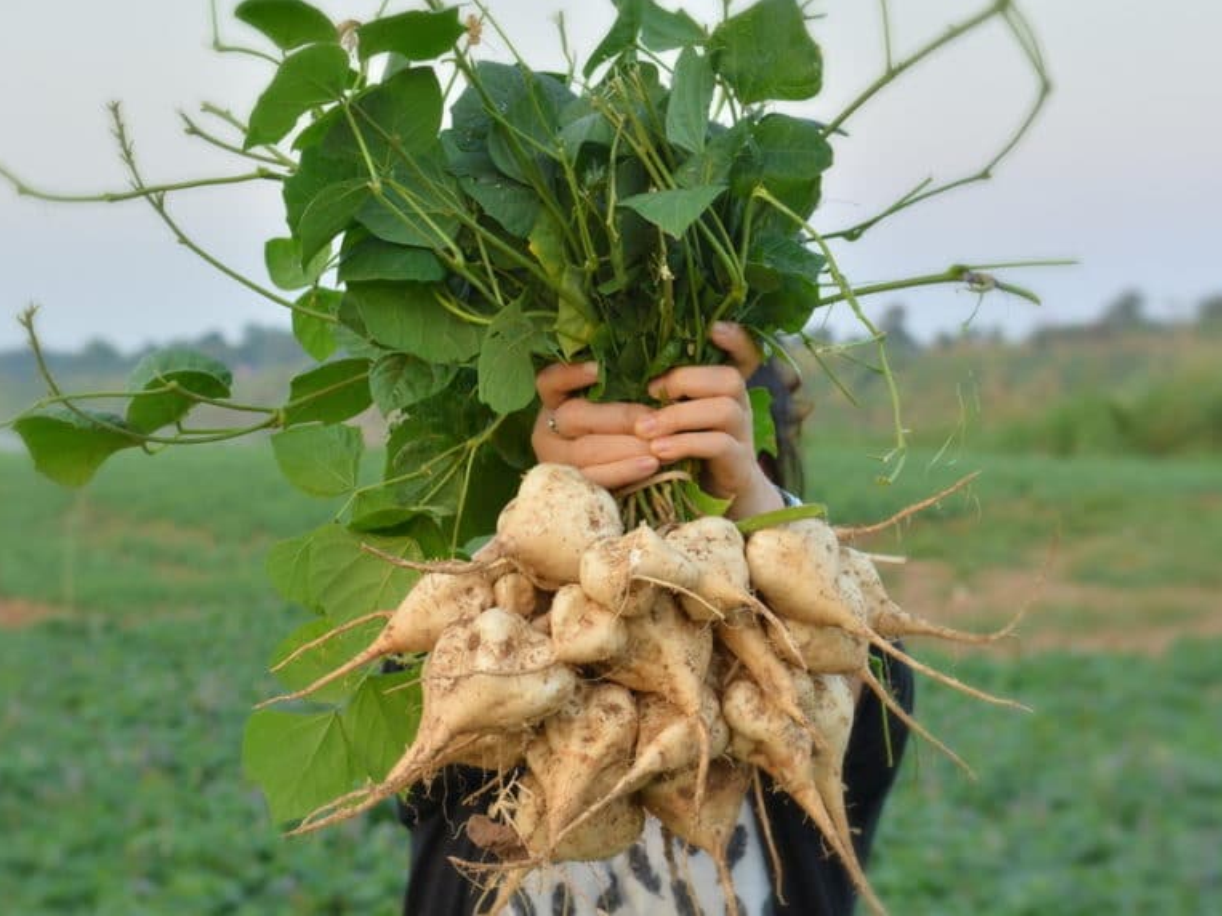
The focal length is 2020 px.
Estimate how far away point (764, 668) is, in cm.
134.6
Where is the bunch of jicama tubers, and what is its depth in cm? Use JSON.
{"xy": [636, 676], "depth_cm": 134.4}
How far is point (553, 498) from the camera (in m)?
1.336
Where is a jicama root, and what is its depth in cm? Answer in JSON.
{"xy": [468, 700], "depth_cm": 130.3}
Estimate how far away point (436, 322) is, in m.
1.376
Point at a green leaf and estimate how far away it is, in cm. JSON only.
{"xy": [404, 162], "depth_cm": 135.8}
